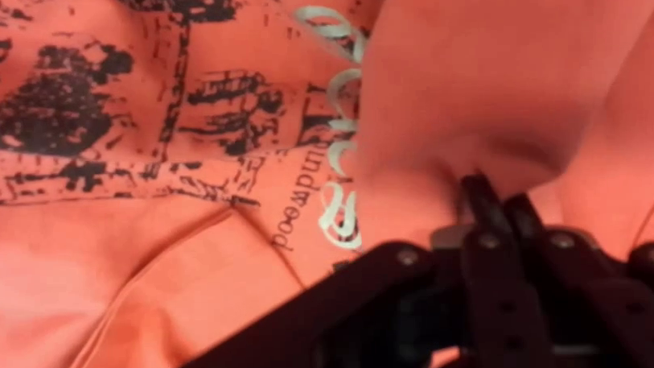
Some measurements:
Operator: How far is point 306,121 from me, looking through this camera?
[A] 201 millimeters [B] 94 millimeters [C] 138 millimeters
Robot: [A] 201 millimeters
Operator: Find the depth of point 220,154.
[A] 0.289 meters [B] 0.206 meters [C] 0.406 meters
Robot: [B] 0.206 meters
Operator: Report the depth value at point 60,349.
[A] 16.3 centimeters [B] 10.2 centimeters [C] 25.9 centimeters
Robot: [C] 25.9 centimeters
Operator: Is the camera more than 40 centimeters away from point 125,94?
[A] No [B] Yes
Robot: [A] No
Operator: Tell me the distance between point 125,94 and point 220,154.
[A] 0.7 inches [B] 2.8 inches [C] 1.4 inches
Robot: [C] 1.4 inches
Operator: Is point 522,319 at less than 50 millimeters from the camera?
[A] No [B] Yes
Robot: [A] No
